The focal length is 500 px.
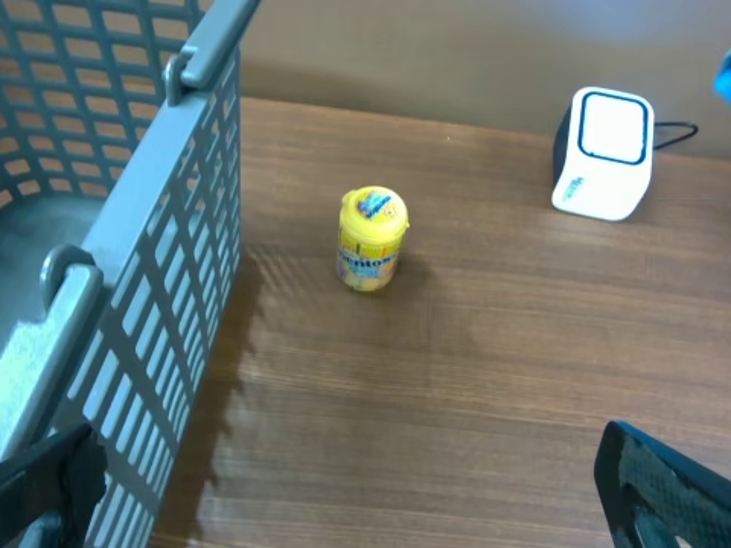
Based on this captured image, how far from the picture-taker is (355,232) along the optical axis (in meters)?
0.41

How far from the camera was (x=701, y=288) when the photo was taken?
515 millimetres

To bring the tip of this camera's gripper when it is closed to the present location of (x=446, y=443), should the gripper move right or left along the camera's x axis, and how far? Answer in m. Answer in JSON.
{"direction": "right", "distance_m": 0.069}

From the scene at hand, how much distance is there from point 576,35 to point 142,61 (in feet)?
1.50

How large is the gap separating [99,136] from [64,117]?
1.12 inches

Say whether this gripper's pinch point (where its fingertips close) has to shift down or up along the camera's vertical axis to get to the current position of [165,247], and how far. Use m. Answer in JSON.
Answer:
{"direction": "up", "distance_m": 0.046}

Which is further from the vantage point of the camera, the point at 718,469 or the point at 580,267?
the point at 580,267

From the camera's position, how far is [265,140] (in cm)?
58.8

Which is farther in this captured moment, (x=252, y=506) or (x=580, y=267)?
(x=580, y=267)

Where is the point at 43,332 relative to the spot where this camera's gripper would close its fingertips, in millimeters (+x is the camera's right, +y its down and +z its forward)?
(-76, -19, 25)

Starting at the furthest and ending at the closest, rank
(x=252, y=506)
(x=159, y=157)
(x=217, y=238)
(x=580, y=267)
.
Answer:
(x=580, y=267)
(x=252, y=506)
(x=217, y=238)
(x=159, y=157)

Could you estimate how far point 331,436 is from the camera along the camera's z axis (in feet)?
1.28

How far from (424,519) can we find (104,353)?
27.4 cm

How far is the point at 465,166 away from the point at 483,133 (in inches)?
2.83

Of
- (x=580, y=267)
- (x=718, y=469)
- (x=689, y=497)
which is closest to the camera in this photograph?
(x=689, y=497)

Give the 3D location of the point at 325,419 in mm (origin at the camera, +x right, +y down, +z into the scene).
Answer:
(-33, 118, 399)

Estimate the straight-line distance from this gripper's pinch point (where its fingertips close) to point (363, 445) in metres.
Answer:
0.31

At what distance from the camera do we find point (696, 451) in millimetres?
412

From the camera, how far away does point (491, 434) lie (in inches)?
15.92

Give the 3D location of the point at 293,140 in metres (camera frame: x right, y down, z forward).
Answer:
(-0.087, -0.160, 0.592)

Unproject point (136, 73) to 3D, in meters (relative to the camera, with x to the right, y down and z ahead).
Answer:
(-0.167, -0.146, 0.353)

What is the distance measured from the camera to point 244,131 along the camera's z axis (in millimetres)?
594

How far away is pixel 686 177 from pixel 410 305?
41.1cm

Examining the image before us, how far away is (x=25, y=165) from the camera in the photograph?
0.44m

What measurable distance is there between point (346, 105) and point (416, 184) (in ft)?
0.55

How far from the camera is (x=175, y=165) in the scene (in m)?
0.17

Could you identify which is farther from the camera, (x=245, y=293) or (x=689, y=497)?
(x=245, y=293)
